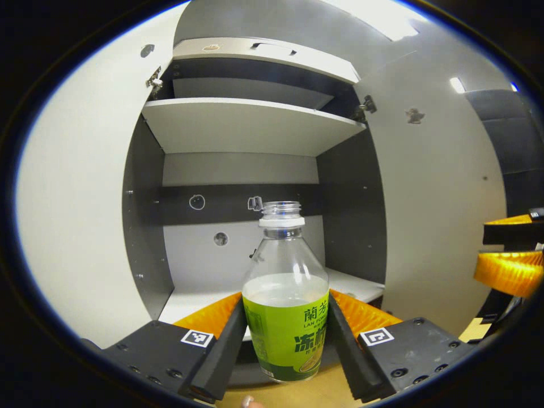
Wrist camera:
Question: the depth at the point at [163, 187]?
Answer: 449mm

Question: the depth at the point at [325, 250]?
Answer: 594mm

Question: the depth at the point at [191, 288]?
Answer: 440mm

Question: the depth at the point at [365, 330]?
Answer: 68mm

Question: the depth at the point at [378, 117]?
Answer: 321mm

